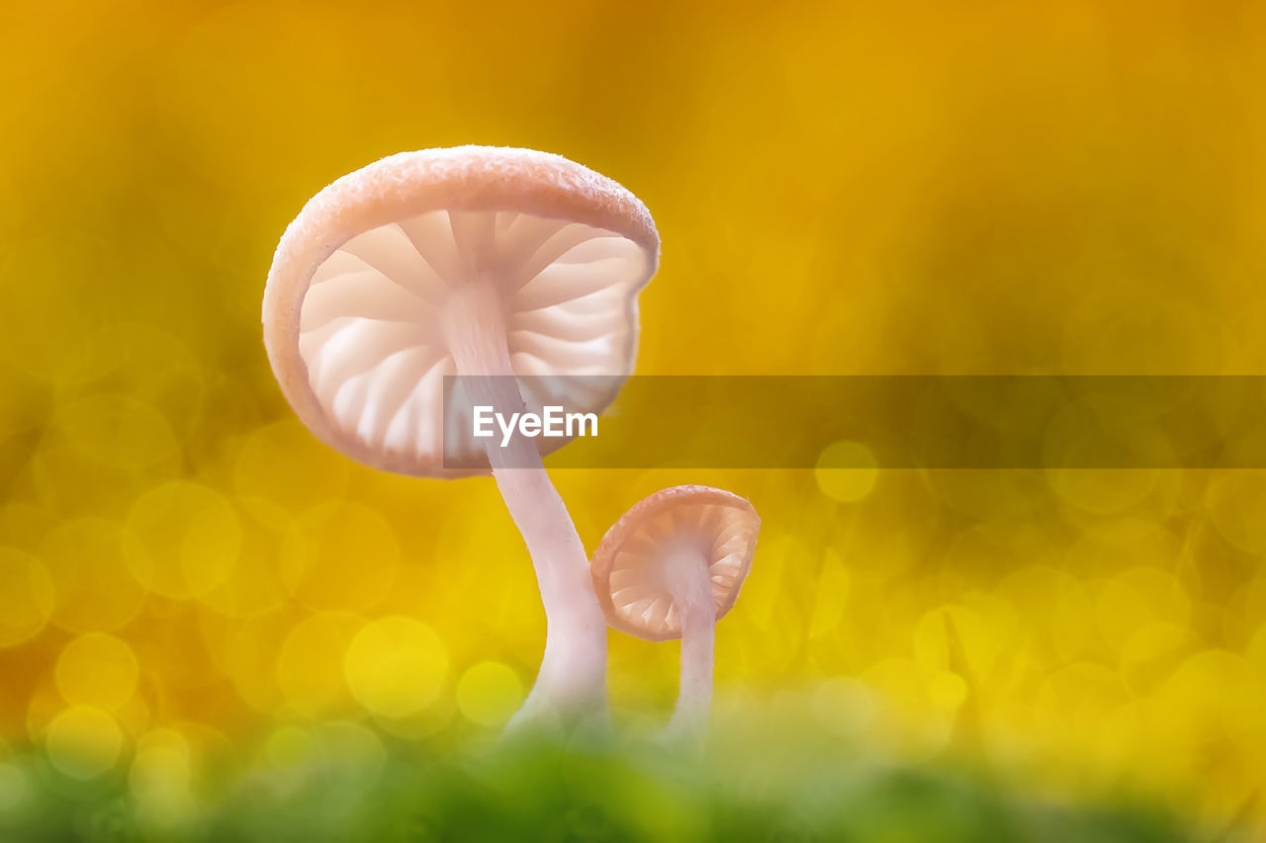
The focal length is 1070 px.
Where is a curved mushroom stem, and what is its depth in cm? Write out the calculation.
Pixel: (536, 526)
Endpoints: (471, 287), (586, 716)
Size in the image = √((586 − 471)² + (716 − 287)²) = 444 px
Physical size ≈ 1.9 cm
Depth = focal length × physical size / size in the image = 1070 × 1.9 / 444 = 4.6 cm
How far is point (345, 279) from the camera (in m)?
0.047
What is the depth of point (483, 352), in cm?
4.6
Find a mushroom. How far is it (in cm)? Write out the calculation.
Pixel: (482, 323)
Endpoints: (406, 156), (592, 708)
Size in the image = √((592 − 406)² + (708 − 156)²) = 582 px
Physical size ≈ 2.5 cm
Depth = focal length × physical size / size in the image = 1070 × 2.5 / 582 = 4.6 cm
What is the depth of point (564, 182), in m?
0.039
